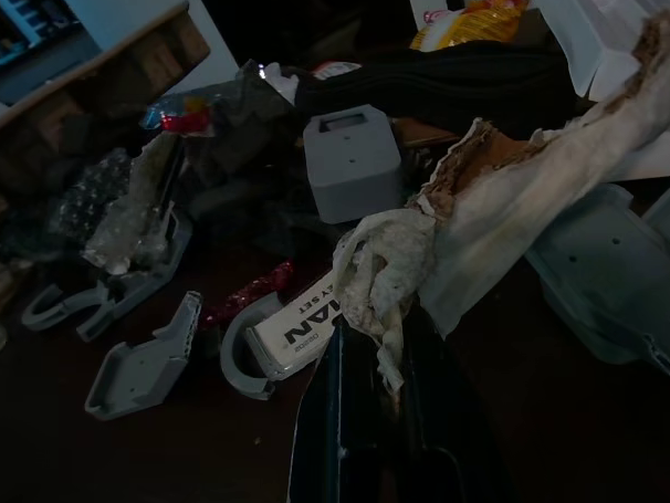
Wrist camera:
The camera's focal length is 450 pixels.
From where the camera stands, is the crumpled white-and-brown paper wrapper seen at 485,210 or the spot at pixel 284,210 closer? The crumpled white-and-brown paper wrapper seen at 485,210.
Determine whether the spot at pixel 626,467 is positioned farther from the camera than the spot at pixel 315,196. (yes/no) No.
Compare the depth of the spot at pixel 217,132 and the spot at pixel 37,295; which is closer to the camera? The spot at pixel 217,132.
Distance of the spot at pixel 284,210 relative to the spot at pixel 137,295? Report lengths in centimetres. 13.9cm.
